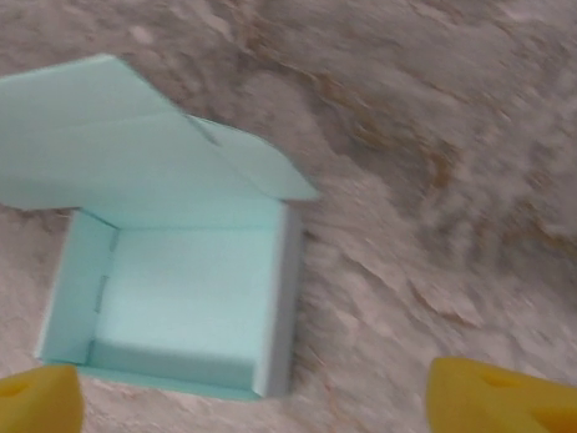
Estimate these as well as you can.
**Question:** Sideways move to line up with the light blue paper box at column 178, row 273, please. Reply in plain English.
**Answer:** Measured left/right from the fingertips, the light blue paper box sits 0.047 metres left.

**Question:** Distance from the jaw tips to the light blue paper box along the approach axis? Reply in plain English.
**Answer:** The approach-axis offset between the TCP and the light blue paper box is 0.205 metres.

